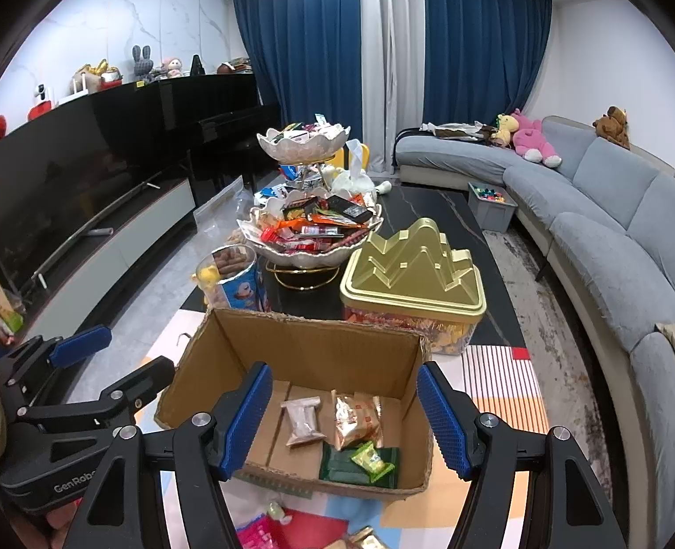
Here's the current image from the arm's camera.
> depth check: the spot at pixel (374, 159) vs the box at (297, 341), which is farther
The spot at pixel (374, 159)
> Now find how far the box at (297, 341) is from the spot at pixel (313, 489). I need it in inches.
6.6 in
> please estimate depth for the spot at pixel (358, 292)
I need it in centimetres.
36.4 cm
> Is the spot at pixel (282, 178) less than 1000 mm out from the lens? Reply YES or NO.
NO
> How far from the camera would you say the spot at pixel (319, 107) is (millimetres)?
2166 mm
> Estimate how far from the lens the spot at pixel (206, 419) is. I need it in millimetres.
74 mm
